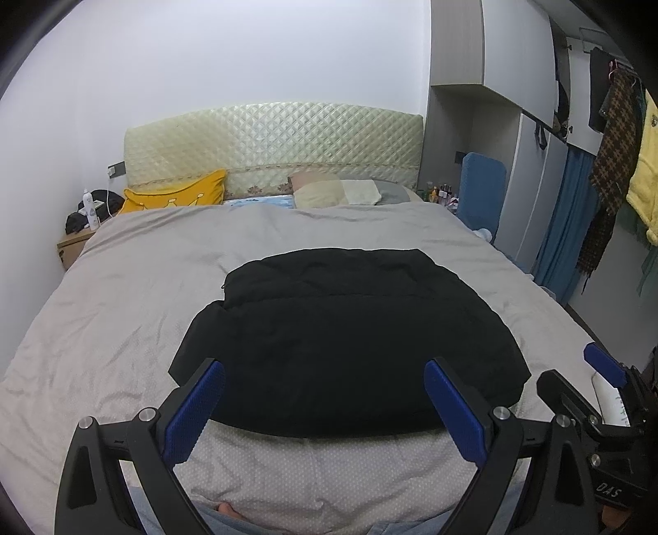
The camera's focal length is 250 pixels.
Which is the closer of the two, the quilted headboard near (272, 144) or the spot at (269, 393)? the spot at (269, 393)
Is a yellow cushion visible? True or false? true
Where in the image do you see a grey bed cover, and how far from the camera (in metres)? (123, 296), 0.541 metres
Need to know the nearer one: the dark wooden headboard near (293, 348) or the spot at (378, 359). no dark wooden headboard visible
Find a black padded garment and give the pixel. (346, 338)
